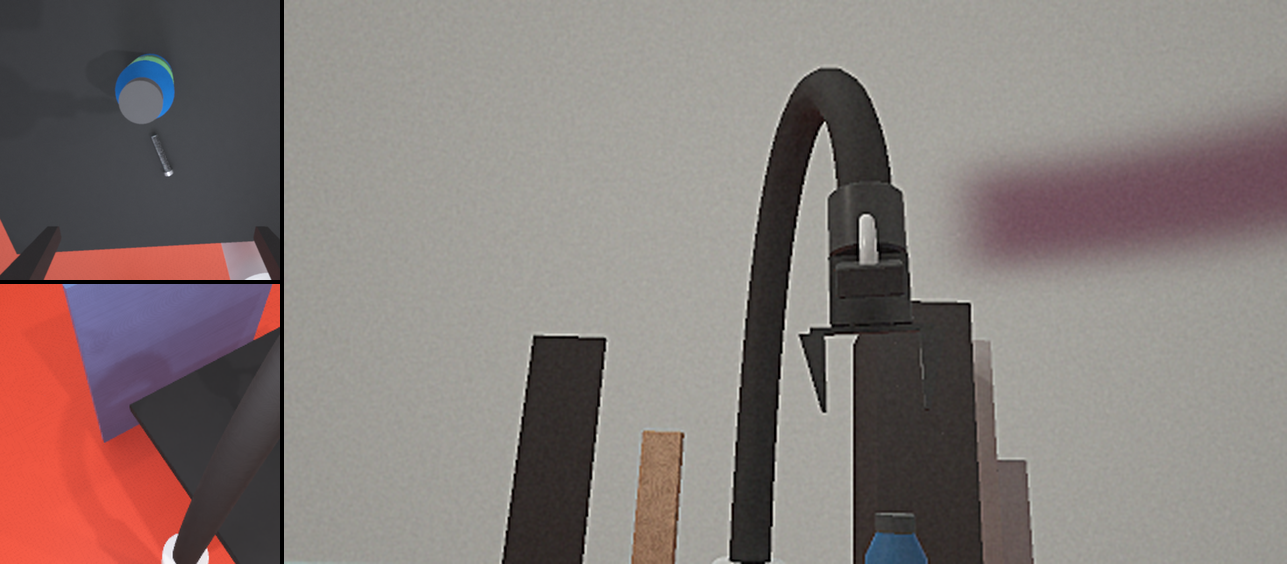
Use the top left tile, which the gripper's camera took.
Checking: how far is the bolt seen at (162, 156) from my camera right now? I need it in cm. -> 28.4 cm
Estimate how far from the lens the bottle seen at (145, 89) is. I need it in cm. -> 16.2 cm
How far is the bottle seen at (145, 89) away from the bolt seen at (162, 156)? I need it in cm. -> 13.5 cm
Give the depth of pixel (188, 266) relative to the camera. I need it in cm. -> 130.5 cm
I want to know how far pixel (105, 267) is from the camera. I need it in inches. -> 53.8 in
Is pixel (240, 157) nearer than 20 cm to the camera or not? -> No
